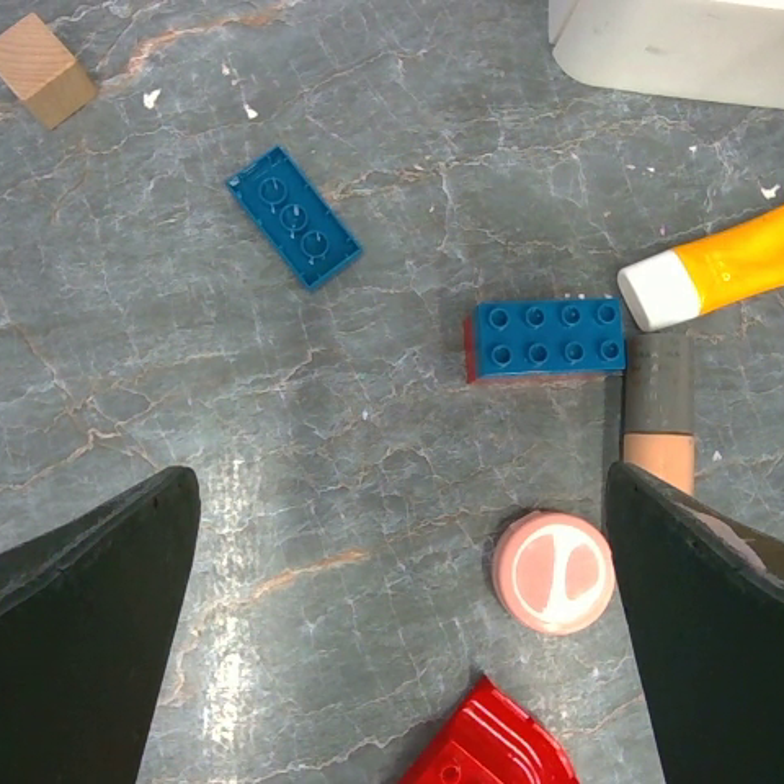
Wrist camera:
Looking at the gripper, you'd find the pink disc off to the right in this shot.
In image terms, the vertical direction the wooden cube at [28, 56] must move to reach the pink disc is down.
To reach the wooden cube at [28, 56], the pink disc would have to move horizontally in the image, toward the left.
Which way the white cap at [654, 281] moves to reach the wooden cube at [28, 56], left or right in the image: left.
